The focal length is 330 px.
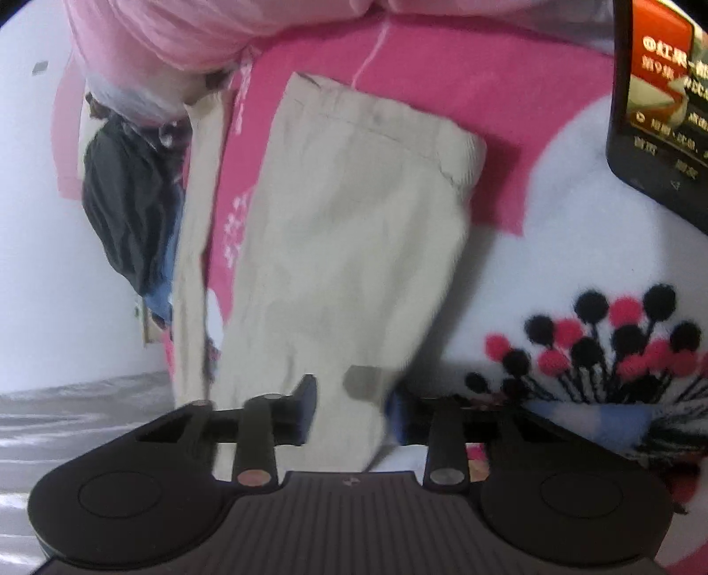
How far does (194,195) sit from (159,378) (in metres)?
1.491

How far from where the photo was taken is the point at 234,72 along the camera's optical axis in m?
0.315

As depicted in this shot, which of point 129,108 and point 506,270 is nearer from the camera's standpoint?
point 506,270

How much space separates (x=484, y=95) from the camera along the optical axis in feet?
0.303

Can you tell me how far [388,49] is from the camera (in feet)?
0.396

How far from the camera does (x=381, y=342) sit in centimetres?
13.8

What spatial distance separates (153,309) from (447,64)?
0.852 meters

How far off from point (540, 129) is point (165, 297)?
0.801 metres

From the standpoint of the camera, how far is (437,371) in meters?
0.125

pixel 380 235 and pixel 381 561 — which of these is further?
pixel 380 235

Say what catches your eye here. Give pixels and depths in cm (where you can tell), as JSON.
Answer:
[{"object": "trouser leg", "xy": [345, 221], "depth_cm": 14.9}, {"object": "lit screen", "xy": [659, 102]}]

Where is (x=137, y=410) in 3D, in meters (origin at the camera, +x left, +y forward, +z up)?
(1.093, 1.352, -0.546)

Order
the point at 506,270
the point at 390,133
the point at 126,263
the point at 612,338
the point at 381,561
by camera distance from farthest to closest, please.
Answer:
the point at 126,263 > the point at 390,133 > the point at 506,270 > the point at 612,338 > the point at 381,561

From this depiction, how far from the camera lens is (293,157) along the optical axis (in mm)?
181

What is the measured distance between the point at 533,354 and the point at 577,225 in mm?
42

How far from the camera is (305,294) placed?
7.19 inches

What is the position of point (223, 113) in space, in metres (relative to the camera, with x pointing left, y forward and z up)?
(0.147, 0.310, 0.216)

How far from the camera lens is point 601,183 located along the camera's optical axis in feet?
0.224
